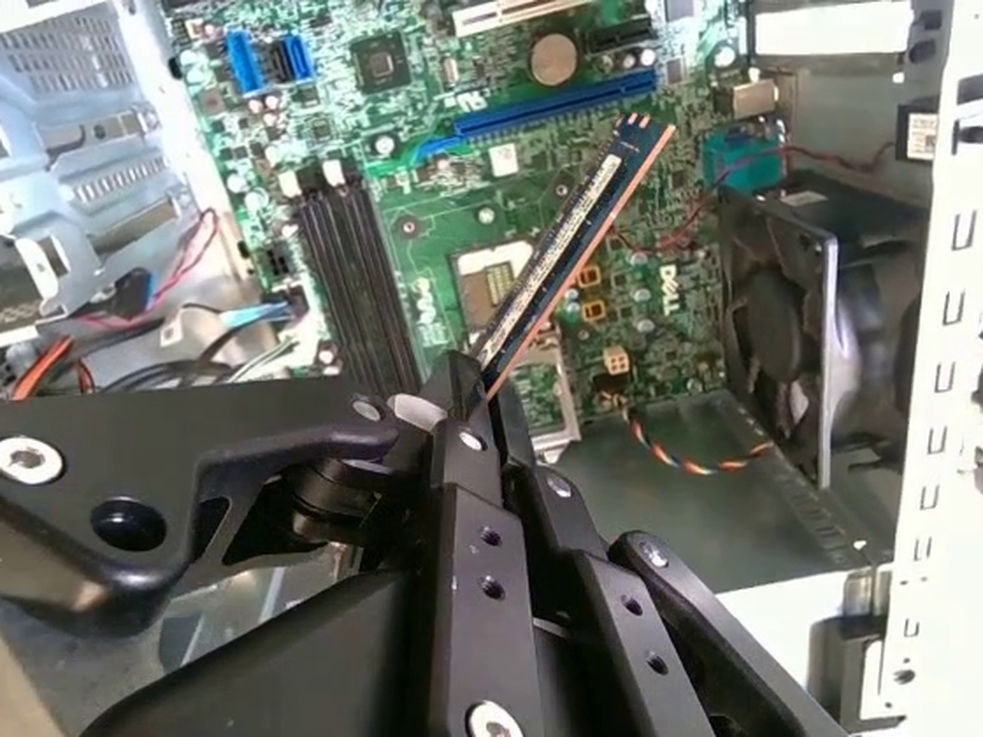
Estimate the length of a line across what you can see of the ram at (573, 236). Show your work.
Actual size ≈ 6.1 cm
Endpoints: (482, 378), (650, 119)
Size in the image = √((650 - 482)² + (378 - 119)²) = 309 px
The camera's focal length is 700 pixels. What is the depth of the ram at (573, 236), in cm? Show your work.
Distance = focal length × actual size / size in the image = 700 × 6.1 / 309 = 13.8 cm
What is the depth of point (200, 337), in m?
0.371
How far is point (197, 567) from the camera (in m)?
0.091
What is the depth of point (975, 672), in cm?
50.4
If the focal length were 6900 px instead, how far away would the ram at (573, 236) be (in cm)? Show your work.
Distance = focal length × actual size / size in the image = 6900 × 6.1 / 309 = 136.2 cm
